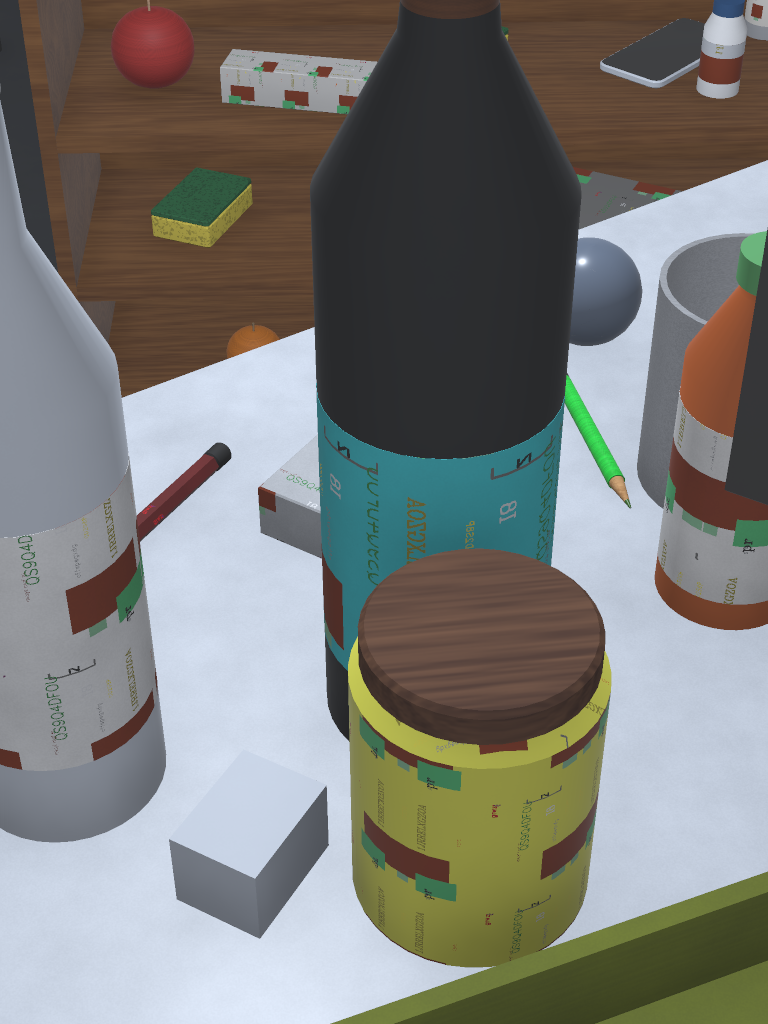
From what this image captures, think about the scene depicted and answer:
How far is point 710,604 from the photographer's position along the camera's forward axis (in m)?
0.703

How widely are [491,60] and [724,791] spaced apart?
301mm

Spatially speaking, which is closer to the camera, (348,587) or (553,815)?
(553,815)

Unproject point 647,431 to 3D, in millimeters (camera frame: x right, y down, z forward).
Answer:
(123, -38, 769)

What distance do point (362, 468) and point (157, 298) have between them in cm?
120.2

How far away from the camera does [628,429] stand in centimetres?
82.3

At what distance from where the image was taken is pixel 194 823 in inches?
22.99

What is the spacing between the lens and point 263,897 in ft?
1.894

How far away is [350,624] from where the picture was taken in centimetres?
61.7

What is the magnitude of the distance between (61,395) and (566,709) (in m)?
0.183

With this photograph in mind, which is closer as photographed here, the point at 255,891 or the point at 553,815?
the point at 553,815

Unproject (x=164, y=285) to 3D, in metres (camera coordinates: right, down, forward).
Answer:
(-0.229, -0.236, 1.717)

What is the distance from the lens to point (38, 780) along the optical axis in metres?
0.598

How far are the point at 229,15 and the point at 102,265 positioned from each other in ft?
1.036

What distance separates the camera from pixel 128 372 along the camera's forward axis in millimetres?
1893

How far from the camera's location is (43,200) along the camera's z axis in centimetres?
224.2

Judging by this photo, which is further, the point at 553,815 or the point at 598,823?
the point at 598,823
